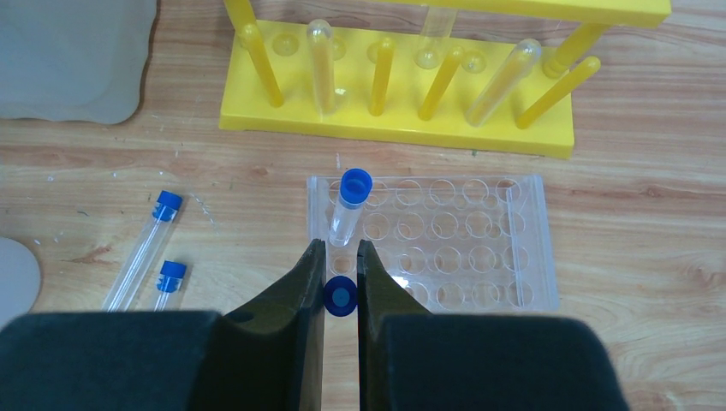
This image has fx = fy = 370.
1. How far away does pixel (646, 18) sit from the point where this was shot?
That's 6.8 inches.
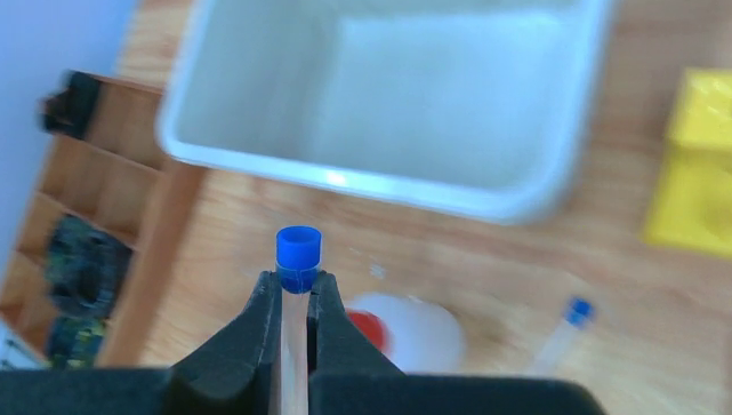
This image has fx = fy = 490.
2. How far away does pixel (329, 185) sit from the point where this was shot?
That's 11.1 inches.
